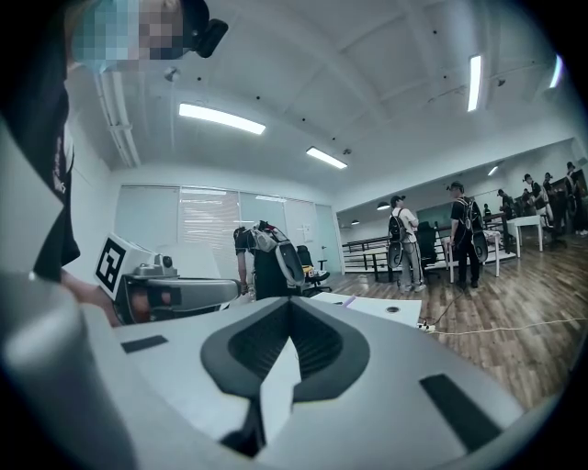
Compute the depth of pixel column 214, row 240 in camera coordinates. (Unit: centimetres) About 220.6 centimetres
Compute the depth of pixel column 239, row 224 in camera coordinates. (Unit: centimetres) About 253.9 centimetres
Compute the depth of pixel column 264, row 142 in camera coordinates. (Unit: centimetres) About 286.0 centimetres
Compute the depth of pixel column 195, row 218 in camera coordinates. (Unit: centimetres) About 206.5 centimetres
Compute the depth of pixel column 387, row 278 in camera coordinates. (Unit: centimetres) About 285.3 centimetres
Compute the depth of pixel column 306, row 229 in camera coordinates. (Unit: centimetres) About 353.8 centimetres
